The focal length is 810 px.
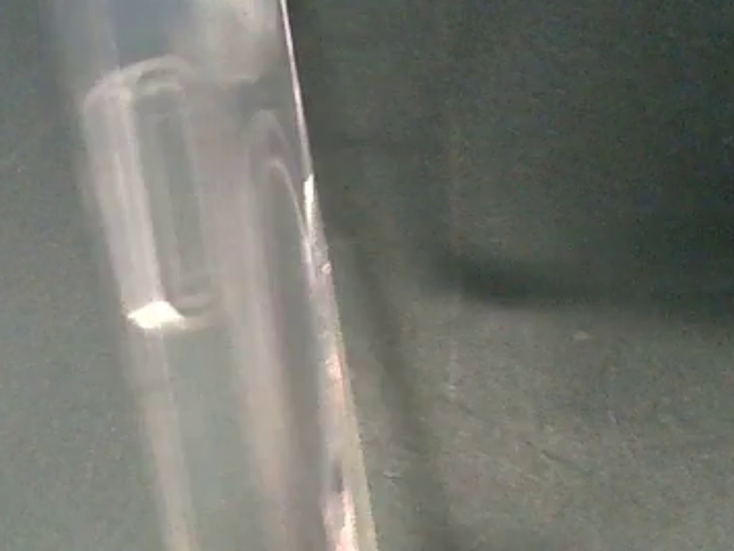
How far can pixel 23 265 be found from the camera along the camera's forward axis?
0.630 ft

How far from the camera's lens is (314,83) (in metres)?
0.137

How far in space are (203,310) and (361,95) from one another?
57mm

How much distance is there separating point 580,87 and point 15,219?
136 mm

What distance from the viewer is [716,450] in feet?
0.398

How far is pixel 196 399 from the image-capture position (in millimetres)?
173

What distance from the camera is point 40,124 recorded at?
6.88 inches

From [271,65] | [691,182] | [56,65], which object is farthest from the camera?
[56,65]

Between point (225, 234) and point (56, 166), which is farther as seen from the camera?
point (56, 166)

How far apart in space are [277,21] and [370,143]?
0.084 ft

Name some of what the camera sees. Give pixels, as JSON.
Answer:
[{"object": "clear case", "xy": [209, 203]}]

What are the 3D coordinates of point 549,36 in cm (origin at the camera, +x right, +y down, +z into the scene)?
(2.5, -3.3, 11.7)

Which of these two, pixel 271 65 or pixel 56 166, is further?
pixel 56 166

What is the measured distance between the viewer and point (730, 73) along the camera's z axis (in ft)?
0.353

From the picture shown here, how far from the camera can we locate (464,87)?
0.125 metres

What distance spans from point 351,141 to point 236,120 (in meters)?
0.023

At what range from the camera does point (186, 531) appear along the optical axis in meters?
0.189

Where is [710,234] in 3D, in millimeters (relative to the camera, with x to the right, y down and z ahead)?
(45, -5, 114)
